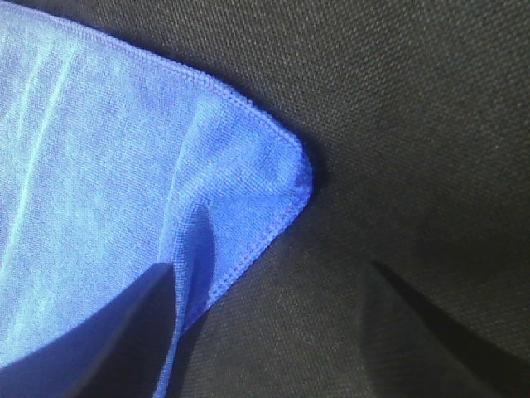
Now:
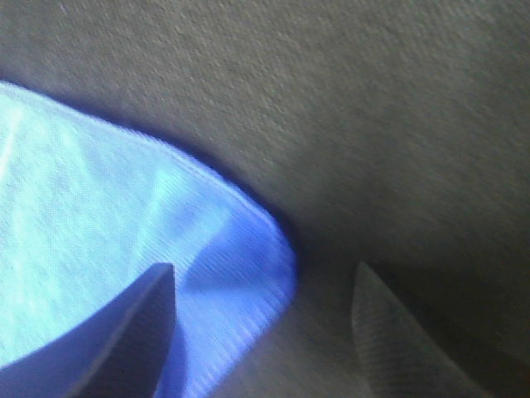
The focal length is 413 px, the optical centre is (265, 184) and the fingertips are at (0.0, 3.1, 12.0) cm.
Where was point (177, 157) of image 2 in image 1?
[215, 85]
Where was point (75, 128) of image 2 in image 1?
[124, 59]
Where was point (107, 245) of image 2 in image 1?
[148, 163]
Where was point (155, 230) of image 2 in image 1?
[192, 149]
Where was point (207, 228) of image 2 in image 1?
[238, 146]
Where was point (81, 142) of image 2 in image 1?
[129, 71]
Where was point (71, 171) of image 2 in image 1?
[119, 97]
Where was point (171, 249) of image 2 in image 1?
[207, 164]
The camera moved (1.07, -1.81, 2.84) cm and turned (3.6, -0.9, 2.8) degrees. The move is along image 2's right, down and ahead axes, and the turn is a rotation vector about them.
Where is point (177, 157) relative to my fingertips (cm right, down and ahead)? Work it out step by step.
In image 1: (215, 85)
Lens distortion: small
Without the rotation = (215, 85) rotated by (-3.6, 0.9, -2.8) degrees = (218, 115)
Parallax in y = 115 - 157 = -42 px
Pixels from centre = 115 - 184 = -69 px
Depth = (focal length * move down - pixels from centre * move ahead) / parallax = (413 * (-1.81) - (-69) * 2.84) / (-42) = (-747.53 - (-195.96)) / (-42) = -551.57 / (-42) = 13.1 cm
Right of the camera = (x - centre x) * depth / focal length = (177 - 265) * 13.1 / 413 = -2.8 cm
Down from the camera = (y - centre y) * depth / focal length = (157 - 184) * 13.1 / 413 = -0.9 cm
Offset = (right, down, depth) - fingertips = (-2.8, -0.9, 13.1) - (0.0, 3.1, 12.0) = (-2.8, -4.0, 1.1) cm
If I closed now, would that point be between the fingertips? no
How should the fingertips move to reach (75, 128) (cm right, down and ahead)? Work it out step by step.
In image 1: (124, 59)
Lens distortion: small
Without the rotation = (124, 59) rotated by (-3.6, 0.9, -2.8) degrees = (128, 94)
Parallax in x = 128 - 75 = 53 px
Pixels from centre = 128 - 265 = -137 px
Depth = (focal length * move right - pixels from centre * move ahead) / parallax = (413 * 1.07 - (-137) * 2.84) / 53 = (441.91 - (-389.08)) / 53 = 830.99 / 53 = 15.7 cm
Right of the camera = (x - centre x) * depth / focal length = (75 - 265) * 15.7 / 413 = -7.2 cm
Down from the camera = (y - centre y) * depth / focal length = (128 - 184) * 15.7 / 413 = -2.1 cm
Offset = (right, down, depth) - fingertips = (-7.2, -2.1, 15.7) - (0.0, 3.1, 12.0) = (-7.2, -5.2, 3.7) cm
If I closed now, would that point be between the fingertips? no
